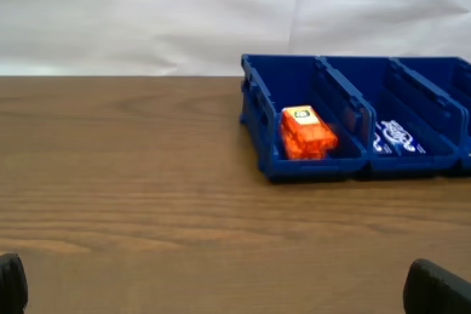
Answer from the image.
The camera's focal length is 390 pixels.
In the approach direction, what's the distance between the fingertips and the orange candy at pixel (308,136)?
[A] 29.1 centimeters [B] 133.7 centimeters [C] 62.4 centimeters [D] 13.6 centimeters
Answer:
[A] 29.1 centimeters
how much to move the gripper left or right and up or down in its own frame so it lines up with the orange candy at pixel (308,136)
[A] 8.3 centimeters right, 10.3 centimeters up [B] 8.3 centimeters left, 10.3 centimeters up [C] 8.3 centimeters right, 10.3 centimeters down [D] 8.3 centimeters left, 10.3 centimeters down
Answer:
[C] 8.3 centimeters right, 10.3 centimeters down
